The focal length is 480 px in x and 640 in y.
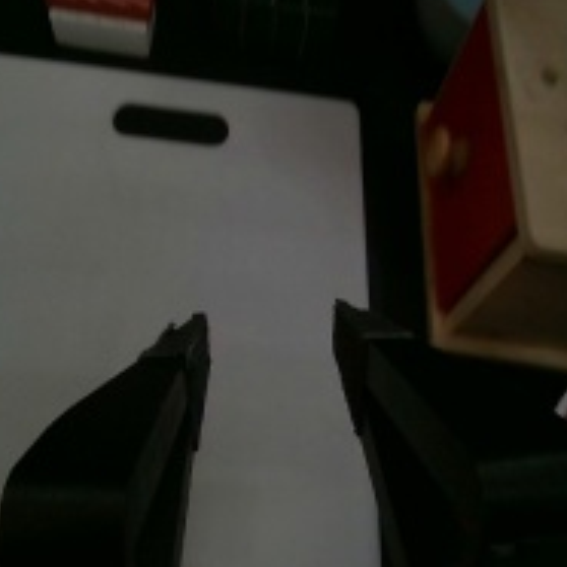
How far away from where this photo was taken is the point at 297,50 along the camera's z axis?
332 mm

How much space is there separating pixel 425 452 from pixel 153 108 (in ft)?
0.918

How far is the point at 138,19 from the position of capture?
0.315m

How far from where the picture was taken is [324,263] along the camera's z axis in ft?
0.982

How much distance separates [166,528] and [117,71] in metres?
0.282

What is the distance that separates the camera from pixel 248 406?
26.1 centimetres

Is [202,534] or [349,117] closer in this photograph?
[202,534]

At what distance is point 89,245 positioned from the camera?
0.910 ft

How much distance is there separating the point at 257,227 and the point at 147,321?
0.267ft

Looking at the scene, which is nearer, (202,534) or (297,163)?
(202,534)

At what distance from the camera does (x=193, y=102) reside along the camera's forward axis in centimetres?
32.5

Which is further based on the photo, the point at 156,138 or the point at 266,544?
the point at 156,138

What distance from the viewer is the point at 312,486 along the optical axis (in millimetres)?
252

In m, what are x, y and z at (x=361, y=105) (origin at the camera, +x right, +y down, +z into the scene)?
(0.055, -0.096, 0.346)

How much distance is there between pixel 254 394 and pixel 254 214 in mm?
88

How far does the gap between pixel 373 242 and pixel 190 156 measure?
0.126 m

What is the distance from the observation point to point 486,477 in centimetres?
7.4

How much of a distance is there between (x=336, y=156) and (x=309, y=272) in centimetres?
7.1

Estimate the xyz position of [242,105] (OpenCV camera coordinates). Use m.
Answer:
(-0.029, -0.093, 0.331)

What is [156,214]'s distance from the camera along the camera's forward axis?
292mm

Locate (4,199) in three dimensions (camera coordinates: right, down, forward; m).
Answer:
(-0.172, -0.039, 0.279)
